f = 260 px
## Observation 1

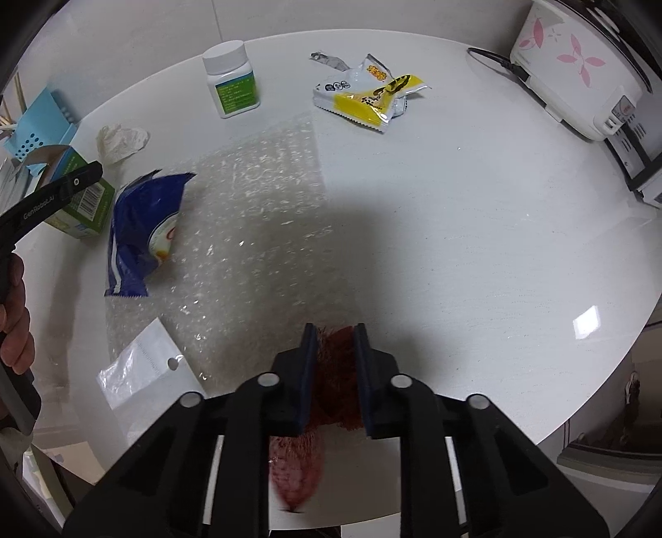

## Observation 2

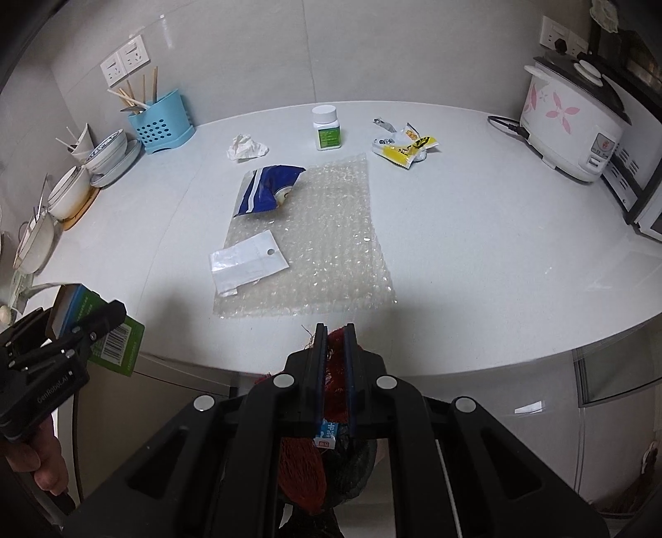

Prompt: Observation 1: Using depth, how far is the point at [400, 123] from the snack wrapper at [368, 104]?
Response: approx. 3.6 cm

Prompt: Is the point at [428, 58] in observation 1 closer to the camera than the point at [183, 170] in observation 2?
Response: yes

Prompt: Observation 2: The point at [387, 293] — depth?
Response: approx. 24.2 cm

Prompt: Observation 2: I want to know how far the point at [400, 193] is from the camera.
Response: approx. 31.2 cm

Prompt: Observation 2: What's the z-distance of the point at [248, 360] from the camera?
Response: approx. 21.7 cm

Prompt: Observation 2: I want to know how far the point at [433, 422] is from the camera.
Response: approx. 6.1 cm

